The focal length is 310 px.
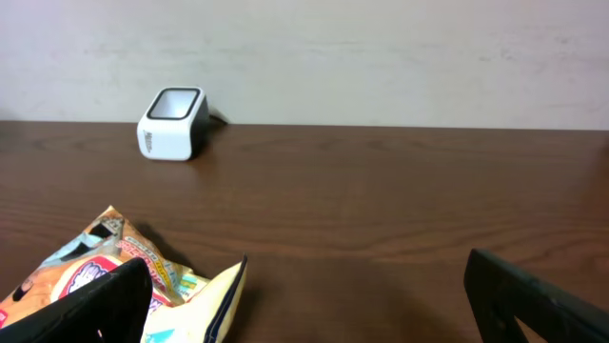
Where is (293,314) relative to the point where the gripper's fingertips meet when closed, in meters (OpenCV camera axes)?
(-0.007, 0.090, 0.171)

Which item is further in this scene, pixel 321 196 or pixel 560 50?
pixel 560 50

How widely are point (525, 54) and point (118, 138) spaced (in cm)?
73.8

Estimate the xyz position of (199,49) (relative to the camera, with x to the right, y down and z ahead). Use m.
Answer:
(-0.184, -0.218, 0.553)

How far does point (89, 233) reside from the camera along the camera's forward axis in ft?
0.912

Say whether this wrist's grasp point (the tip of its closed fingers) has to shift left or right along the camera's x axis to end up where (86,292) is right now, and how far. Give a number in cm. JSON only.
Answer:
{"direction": "left", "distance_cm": 5.0}

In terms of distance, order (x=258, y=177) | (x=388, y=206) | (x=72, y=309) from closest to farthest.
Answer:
1. (x=72, y=309)
2. (x=388, y=206)
3. (x=258, y=177)

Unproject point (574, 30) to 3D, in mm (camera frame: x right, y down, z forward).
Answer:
(448, -230, 503)

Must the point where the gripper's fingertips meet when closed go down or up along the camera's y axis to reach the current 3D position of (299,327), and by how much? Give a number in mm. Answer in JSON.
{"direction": "down", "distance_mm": 96}

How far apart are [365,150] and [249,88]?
247mm

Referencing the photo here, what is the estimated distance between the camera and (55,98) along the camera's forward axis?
2.035 feet

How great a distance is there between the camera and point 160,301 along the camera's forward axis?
0.762 ft

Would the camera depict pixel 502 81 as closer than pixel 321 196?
No

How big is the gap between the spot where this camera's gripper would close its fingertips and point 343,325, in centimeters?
19.2

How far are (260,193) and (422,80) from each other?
36.3 centimetres

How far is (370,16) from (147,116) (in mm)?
394

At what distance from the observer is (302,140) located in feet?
1.819

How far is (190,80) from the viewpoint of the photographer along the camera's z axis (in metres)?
0.583

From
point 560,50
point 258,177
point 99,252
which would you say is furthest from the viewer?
point 560,50

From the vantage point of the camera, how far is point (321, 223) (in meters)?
0.365

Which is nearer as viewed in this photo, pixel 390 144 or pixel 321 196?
pixel 321 196

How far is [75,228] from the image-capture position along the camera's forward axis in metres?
0.360

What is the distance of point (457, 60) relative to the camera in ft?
1.761

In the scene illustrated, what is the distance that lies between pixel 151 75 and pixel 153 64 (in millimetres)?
23

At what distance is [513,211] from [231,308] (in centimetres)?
35.9

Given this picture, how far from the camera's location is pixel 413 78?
1.823 feet

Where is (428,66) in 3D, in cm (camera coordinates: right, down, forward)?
(22.5, -18.4, 54.4)
